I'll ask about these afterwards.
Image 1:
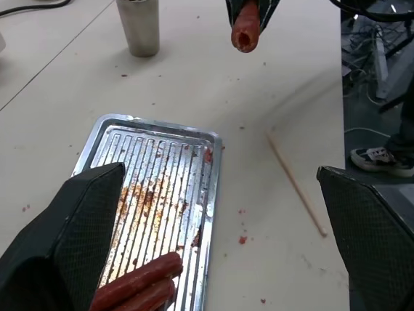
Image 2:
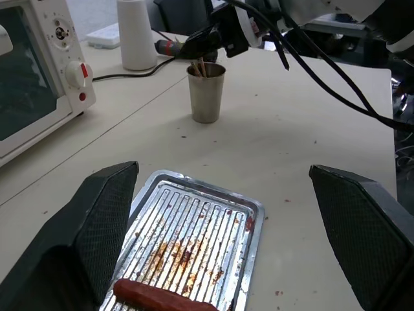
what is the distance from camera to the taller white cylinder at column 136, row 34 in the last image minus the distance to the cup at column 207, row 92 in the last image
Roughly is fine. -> Roughly 0.15 metres farther from the camera.
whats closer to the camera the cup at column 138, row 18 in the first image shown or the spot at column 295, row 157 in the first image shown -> That would be the spot at column 295, row 157 in the first image shown.
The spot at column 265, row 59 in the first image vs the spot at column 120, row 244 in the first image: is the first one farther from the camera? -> Yep
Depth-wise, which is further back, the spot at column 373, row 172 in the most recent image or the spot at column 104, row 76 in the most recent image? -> It would be the spot at column 104, row 76 in the most recent image.
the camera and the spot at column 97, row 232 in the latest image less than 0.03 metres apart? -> Nope
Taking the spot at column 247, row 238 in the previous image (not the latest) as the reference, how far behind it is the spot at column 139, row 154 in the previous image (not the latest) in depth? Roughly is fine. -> Depth difference is 0.04 metres.
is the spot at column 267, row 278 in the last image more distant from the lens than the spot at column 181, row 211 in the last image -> Nope
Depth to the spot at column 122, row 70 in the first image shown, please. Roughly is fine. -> Its depth is about 0.40 metres.
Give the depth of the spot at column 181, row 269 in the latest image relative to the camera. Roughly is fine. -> Close to 0.24 metres.
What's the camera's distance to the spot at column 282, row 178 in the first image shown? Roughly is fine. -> It's 0.30 metres away.
